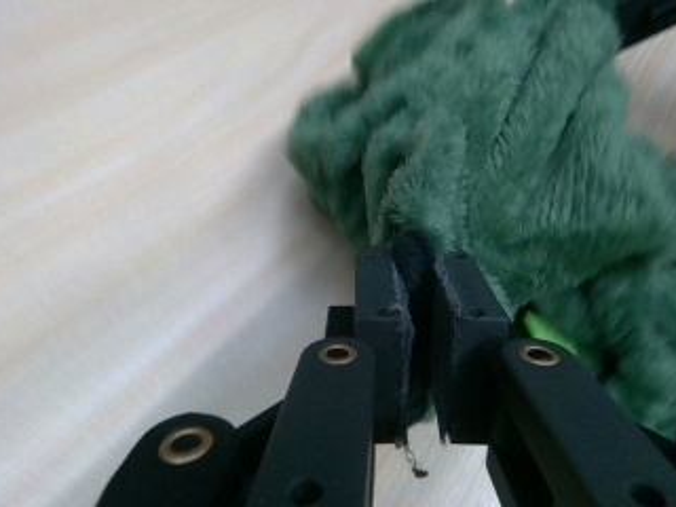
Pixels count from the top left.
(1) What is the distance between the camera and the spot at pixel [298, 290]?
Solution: 16.3 cm
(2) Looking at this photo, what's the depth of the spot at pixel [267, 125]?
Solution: 20.6 cm
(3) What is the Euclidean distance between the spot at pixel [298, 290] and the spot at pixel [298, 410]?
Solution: 10.3 cm
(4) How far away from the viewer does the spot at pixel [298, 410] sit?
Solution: 6.1 cm
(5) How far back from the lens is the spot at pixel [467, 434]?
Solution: 7.9 cm
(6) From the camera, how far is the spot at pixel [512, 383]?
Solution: 6.5 cm
